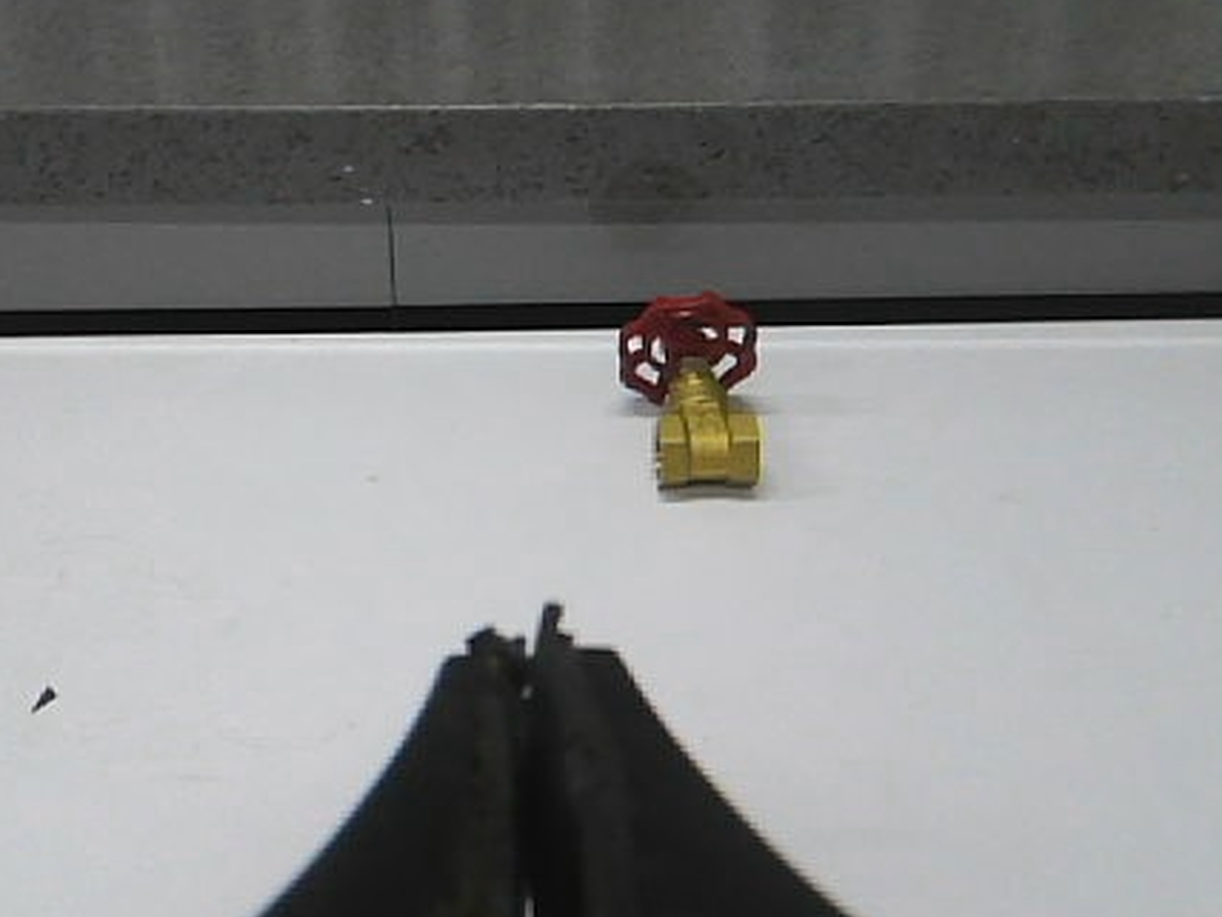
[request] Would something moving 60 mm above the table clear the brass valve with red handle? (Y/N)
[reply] Y
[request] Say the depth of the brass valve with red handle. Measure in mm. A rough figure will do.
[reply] 505 mm from the camera.
